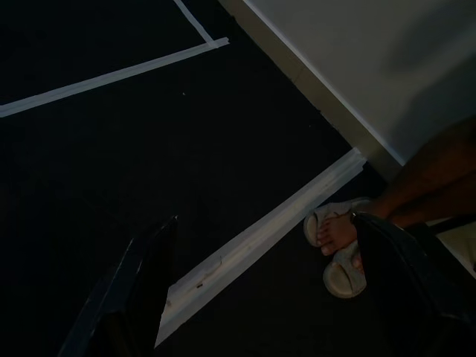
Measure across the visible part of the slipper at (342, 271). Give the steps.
True span: about 12.6 cm
Edges: (338, 251), (348, 297)
Apparent span = sqrt((348 - 338)^2 + (297 - 251)^2) = 47 px
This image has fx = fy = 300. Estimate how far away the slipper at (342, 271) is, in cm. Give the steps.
Distance from the camera = focal length * true span / apparent span = 300 * 12.6 / 47 = 80.4 cm
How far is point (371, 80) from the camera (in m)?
0.95
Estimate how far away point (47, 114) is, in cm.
84.4
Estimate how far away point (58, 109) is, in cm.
85.9
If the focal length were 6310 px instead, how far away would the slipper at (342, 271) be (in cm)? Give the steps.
Distance from the camera = focal length * true span / apparent span = 6310 * 12.6 / 47 = 1691.6 cm
